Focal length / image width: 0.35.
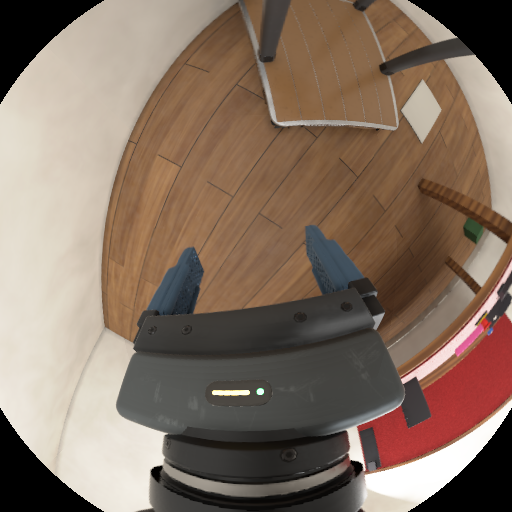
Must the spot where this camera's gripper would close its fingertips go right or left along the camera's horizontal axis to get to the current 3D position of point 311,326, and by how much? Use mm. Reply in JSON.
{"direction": "right", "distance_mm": 23}

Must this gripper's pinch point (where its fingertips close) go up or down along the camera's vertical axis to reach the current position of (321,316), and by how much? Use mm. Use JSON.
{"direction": "down", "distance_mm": 26}

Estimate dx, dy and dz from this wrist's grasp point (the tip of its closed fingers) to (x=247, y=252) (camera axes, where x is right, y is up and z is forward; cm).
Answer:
(-4.0, 1.3, 77.7)

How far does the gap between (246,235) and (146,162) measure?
2.035ft

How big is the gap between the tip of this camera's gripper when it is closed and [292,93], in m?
0.635

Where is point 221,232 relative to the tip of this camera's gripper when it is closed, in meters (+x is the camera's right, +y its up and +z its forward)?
(-0.165, 0.110, 0.713)

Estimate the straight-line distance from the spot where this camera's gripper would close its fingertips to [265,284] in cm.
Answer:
91.5

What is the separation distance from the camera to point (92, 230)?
0.682 metres

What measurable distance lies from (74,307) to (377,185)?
6.296 ft

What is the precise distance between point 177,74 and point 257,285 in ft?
3.938

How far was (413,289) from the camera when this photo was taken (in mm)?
1175

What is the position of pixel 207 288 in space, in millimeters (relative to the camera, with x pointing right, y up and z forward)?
(-297, -199, 1059)

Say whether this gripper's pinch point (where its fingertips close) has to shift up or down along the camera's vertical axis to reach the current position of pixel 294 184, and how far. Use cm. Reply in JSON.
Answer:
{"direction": "up", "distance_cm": 31.5}

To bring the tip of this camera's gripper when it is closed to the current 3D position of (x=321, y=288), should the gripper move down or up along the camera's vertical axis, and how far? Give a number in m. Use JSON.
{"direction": "down", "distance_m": 0.027}

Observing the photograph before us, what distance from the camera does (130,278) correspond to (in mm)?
1015

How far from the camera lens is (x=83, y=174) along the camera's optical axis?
420mm

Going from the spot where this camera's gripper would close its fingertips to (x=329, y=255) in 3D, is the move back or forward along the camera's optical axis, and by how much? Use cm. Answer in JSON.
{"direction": "back", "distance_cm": 5.1}

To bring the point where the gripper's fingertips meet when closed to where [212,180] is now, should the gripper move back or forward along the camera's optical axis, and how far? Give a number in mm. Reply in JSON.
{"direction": "forward", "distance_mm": 576}

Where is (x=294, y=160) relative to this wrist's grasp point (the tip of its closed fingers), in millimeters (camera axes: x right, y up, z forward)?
(171, 409, 536)

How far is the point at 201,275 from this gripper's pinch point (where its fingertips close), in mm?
50
